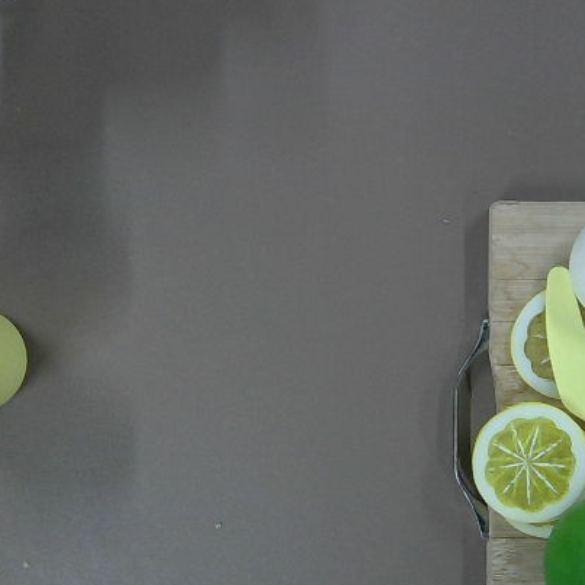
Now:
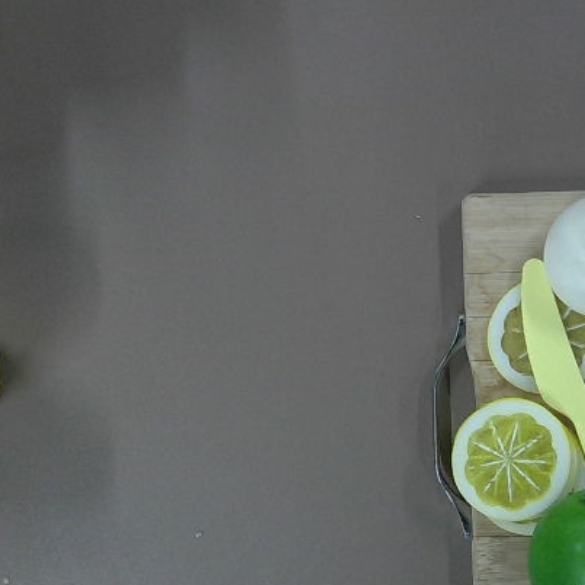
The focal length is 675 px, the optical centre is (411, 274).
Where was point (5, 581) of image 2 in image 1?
[25, 565]
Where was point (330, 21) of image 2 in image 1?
[366, 26]
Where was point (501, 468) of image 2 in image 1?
[520, 470]
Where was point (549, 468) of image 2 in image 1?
[568, 472]
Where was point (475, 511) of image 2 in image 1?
[492, 512]
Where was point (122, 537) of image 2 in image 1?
[143, 526]
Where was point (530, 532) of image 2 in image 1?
[547, 534]
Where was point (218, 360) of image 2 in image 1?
[244, 355]
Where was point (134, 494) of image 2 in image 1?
[156, 483]
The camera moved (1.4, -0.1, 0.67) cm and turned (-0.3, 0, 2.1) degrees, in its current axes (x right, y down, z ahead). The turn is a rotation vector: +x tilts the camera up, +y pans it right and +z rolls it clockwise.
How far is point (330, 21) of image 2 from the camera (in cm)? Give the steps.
Match in image 1: (366, 26)
Lens distortion: small
With the camera's turn undone = (366, 26) rotated by (0.3, 0, -2.1) degrees = (357, 24)
Parallax in x = 357 - 330 = 27 px
Pixels from centre = 357 - 411 = -54 px
Depth = (focal length * move right - pixels from centre * move ahead) / parallax = (675 * 1.4 - (-54) * 0.67) / 27 = (945 - (-36.18)) / 27 = 981.18 / 27 = 36.3 cm
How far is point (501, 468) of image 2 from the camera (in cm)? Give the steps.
Match in image 1: (520, 470)
Lens distortion: small
With the camera's turn undone = (520, 470) rotated by (0.3, 0, -2.1) degrees = (527, 462)
Parallax in x = 527 - 501 = 26 px
Pixels from centre = 527 - 411 = 116 px
Depth = (focal length * move right - pixels from centre * move ahead) / parallax = (675 * 1.4 - 116 * 0.67) / 26 = (945 - 77.72) / 26 = 867.28 / 26 = 33.4 cm
